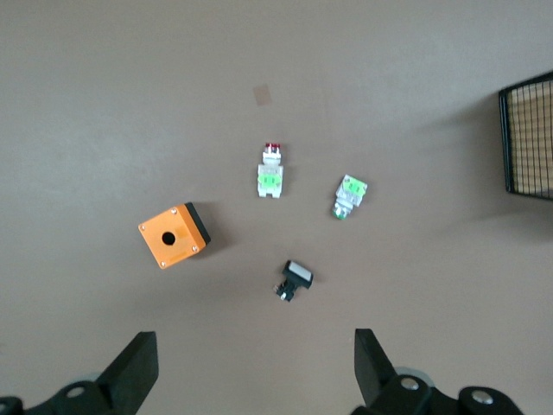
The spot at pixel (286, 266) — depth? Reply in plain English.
Looks like 54 cm.
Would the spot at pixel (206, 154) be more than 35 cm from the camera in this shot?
yes
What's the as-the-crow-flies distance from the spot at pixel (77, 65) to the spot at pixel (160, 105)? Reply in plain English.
Looks like 15 cm.
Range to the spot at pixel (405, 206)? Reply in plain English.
Close to 53 cm.
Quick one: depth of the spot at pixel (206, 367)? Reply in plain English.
Approximately 61 cm.
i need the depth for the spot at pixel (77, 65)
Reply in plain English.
The depth is 54 cm.
